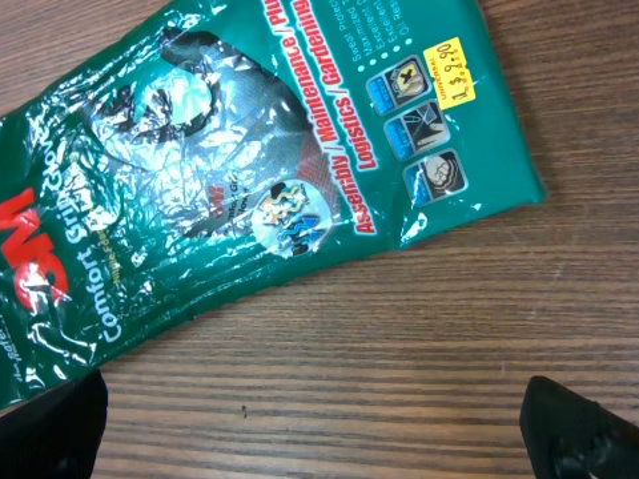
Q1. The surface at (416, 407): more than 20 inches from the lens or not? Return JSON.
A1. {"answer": false}

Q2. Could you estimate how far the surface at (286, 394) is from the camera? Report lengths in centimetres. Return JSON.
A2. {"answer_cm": 18.2}

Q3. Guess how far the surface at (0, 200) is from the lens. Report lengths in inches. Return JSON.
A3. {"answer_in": 8.2}

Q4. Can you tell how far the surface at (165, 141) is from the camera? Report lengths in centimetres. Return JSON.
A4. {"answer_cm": 18.2}

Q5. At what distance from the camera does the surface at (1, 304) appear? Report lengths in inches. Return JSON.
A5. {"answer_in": 8.4}

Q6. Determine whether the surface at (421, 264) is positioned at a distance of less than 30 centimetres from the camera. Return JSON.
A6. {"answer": true}

